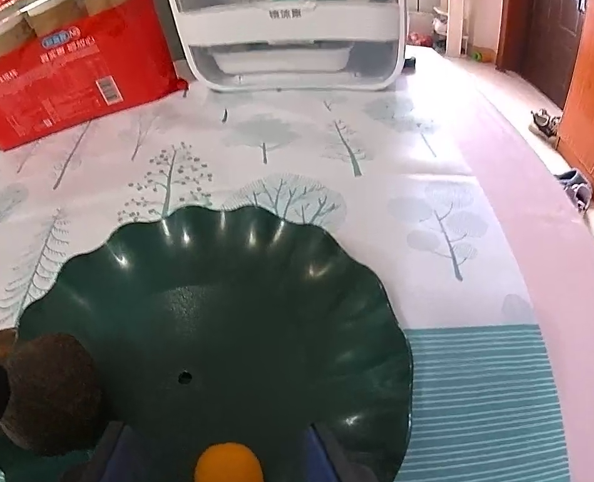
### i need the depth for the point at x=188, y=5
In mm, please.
Depth: 355 mm.

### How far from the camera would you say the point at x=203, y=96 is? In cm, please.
Maybe 44.5 cm.

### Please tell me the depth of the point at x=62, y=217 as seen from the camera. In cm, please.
Estimated at 31.0 cm.

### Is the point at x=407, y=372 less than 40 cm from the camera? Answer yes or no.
Yes

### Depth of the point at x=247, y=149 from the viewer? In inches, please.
Its depth is about 13.9 in.

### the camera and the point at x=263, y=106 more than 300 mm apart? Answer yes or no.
Yes

